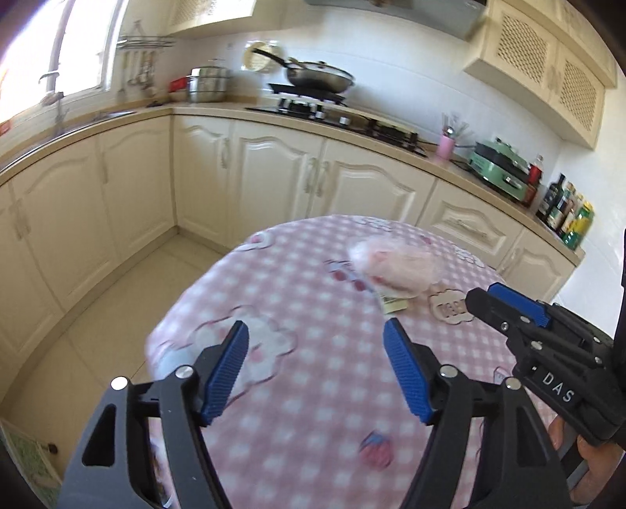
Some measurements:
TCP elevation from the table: 7.4 centimeters.
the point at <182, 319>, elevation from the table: 0.0 centimeters.
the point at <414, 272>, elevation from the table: 4.0 centimeters.
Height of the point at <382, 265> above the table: 4.1 centimeters.
